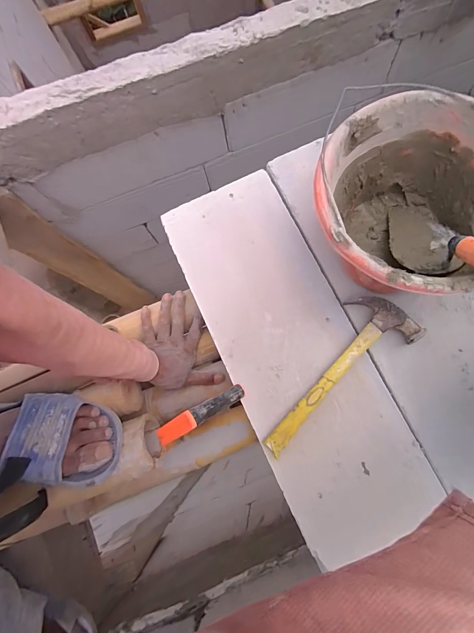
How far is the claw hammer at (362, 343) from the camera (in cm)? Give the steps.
Edge pixels: (263, 445), (413, 319)
Physical span parallel to the image plane ~ 28.0 cm
Span in the image = sqrt((413 - 263)**2 + (445 - 319)**2) = 196 px
Focal length ~ 320 px
Distance = focal length * physical span / span in the image = 320 * 28.0 / 196 = 45.7 cm
